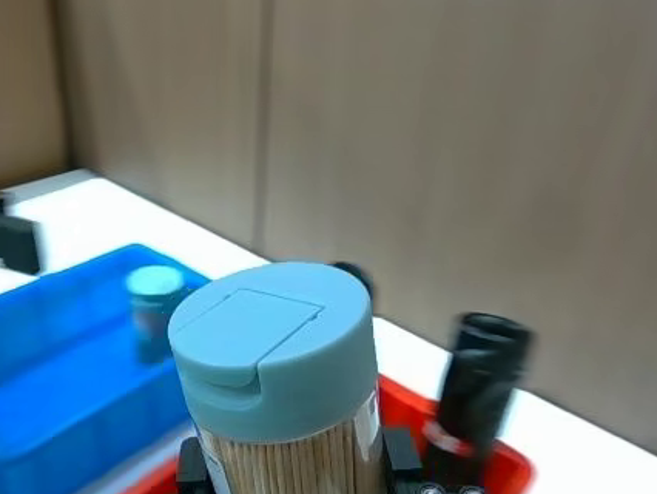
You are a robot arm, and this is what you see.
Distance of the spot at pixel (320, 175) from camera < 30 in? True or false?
True
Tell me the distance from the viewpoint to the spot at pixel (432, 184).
22.2 in
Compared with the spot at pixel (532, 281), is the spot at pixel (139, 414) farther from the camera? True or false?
False
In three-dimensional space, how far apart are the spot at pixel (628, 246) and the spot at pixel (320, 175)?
11.7 in
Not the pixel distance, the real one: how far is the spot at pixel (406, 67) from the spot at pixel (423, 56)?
0.7 in
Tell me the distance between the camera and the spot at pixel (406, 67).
21.3 in
